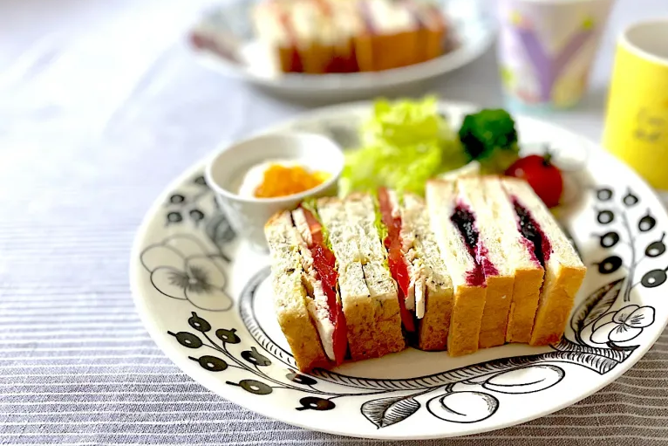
Out of the sandwich at <422, 271> and the pastel patterned cup at <549, 32>, closest to the camera is the sandwich.
Between the spot at pixel <95, 117> and the spot at pixel <656, 387>, the one lying at greater depth is the spot at pixel <95, 117>.
The white ceramic plate at <410, 382> sits 35.1 cm from the camera.
The 3D distance between the white ceramic plate at <410, 382> and the sandwich at <422, 271> comes to 5.1 cm.
Looking through the camera, the spot at pixel <468, 315> is about 35.6 cm away.
The image puts the spot at pixel <584, 202> at a depth of 44.8 cm.
The Euclidean distance from the spot at pixel <584, 202> to the pastel patterned cup at <549, 32> measures 13.4 cm.
